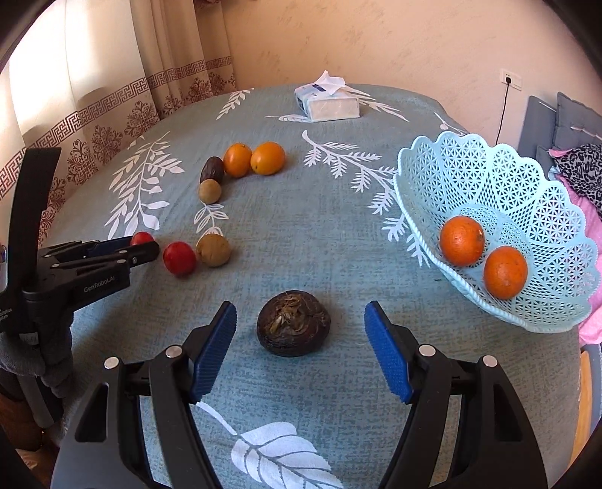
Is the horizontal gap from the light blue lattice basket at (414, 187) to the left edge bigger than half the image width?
yes
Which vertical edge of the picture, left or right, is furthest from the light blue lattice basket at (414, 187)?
left
